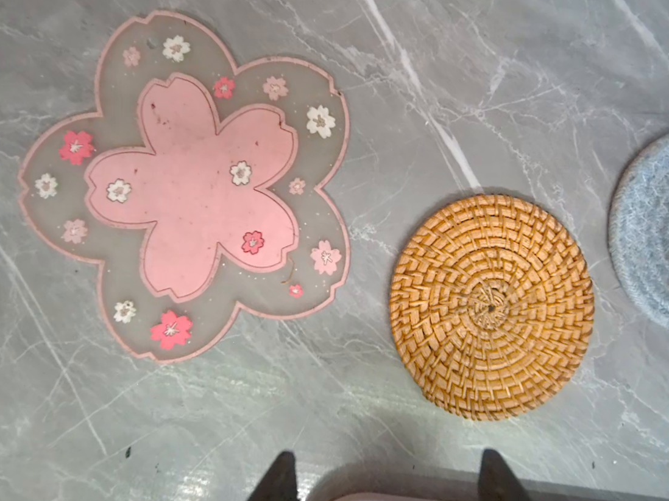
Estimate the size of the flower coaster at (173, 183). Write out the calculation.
Physical size ~ 15.1 cm
Edge pixels: (108, 325), (299, 60)
Apparent size = sqrt((299 - 108)**2 + (325 - 60)**2) = 327 px
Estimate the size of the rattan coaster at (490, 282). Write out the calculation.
Physical size ~ 10.7 cm
Edge pixels: (462, 200), (521, 413)
Apparent size = sqrt((521 - 462)**2 + (413 - 200)**2) = 221 px
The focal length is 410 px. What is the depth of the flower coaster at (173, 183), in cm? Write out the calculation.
Depth = focal length * physical size / apparent size = 410 * 15.1 / 327 = 18.9 cm
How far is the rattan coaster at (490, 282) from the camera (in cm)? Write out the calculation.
Depth = focal length * physical size / apparent size = 410 * 10.7 / 221 = 19.9 cm
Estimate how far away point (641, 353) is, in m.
0.22
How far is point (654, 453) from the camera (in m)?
0.22
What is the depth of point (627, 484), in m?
0.22
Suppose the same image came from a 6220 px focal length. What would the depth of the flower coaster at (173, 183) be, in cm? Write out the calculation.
Depth = focal length * physical size / apparent size = 6220 * 15.1 / 327 = 287.2 cm
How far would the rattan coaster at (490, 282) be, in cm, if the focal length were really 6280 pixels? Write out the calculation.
Depth = focal length * physical size / apparent size = 6280 * 10.7 / 221 = 304.1 cm
